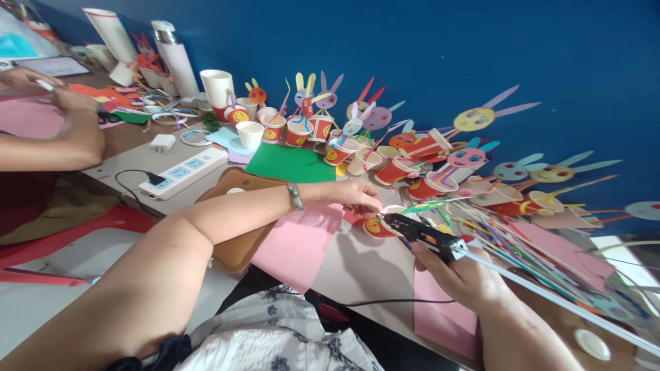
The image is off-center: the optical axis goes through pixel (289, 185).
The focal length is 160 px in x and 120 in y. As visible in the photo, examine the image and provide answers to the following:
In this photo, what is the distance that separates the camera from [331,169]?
460 millimetres

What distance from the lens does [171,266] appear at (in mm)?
176

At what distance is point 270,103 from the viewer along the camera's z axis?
1.719 ft

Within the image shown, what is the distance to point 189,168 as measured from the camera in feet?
1.17

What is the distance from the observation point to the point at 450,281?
18.3cm

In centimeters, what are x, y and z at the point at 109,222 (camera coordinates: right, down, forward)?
(-66.1, 18.1, 60.2)

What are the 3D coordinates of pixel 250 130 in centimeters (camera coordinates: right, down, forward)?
(-10.4, -18.8, 42.9)

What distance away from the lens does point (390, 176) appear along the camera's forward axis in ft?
1.38

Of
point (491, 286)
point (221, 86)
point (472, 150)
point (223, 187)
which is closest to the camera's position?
point (491, 286)

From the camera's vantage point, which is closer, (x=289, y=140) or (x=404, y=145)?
(x=404, y=145)

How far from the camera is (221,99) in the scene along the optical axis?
44.7cm

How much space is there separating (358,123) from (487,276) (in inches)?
15.45

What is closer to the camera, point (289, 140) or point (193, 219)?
point (193, 219)

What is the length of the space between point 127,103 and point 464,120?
0.90 meters

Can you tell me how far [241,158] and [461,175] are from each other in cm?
57.7

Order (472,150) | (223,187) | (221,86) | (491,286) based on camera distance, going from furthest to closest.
(221,86)
(472,150)
(223,187)
(491,286)

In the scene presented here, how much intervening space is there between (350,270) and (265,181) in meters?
0.27

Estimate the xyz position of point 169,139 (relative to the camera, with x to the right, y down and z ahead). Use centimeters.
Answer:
(-31.3, -15.5, 42.4)

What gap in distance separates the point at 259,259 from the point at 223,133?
1.511 feet

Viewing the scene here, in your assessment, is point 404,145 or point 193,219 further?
point 404,145

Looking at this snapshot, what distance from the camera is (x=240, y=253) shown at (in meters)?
0.26

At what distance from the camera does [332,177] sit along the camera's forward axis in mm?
443

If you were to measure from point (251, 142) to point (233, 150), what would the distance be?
0.188 feet
